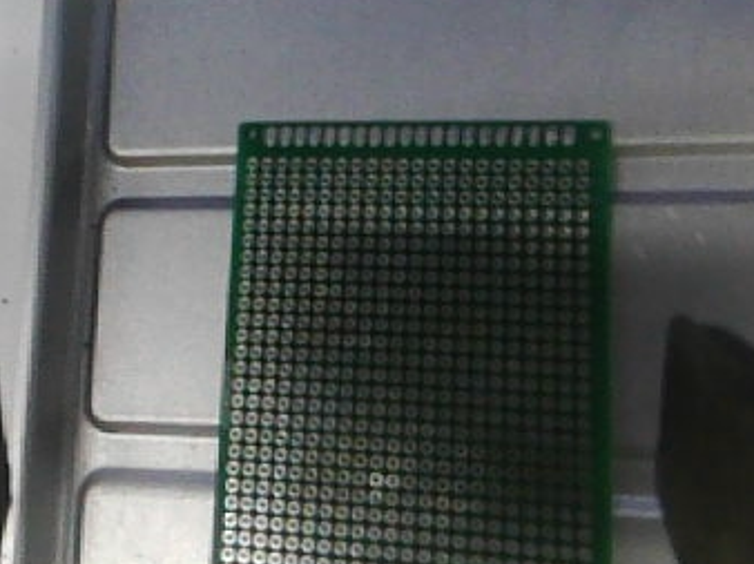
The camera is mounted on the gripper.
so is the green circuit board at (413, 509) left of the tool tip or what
nope
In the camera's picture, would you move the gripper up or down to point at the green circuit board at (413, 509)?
down
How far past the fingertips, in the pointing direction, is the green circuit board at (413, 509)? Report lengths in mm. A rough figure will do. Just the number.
39
